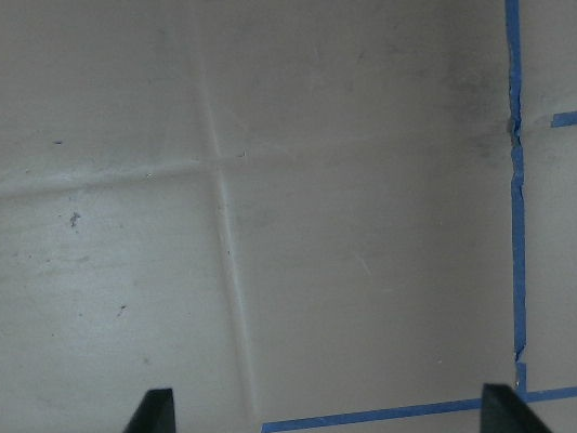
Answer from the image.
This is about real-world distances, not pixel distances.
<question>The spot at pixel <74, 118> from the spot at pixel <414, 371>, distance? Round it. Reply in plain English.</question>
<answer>From the spot at pixel <74, 118> to the spot at pixel <414, 371> it is 35 centimeters.</answer>
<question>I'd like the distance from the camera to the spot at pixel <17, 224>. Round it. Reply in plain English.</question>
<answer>The z-distance from the camera to the spot at pixel <17, 224> is 41 centimeters.</answer>
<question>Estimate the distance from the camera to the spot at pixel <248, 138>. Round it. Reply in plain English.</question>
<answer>Along the camera's viewing axis, the spot at pixel <248, 138> is 40 centimeters out.</answer>
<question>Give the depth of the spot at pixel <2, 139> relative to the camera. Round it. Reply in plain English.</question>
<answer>The camera is separated from the spot at pixel <2, 139> by 40 centimeters.</answer>
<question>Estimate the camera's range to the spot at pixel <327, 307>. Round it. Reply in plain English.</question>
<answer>The distance from the camera to the spot at pixel <327, 307> comes out to 43 centimeters.</answer>
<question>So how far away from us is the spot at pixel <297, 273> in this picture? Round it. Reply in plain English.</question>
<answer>The spot at pixel <297, 273> appears at a camera distance of 42 centimeters.</answer>
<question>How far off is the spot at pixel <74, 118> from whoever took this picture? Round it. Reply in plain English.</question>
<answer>The distance from the camera to the spot at pixel <74, 118> is 39 centimeters.</answer>
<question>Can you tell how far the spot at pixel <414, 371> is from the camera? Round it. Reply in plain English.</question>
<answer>The spot at pixel <414, 371> is at a depth of 44 centimeters.</answer>
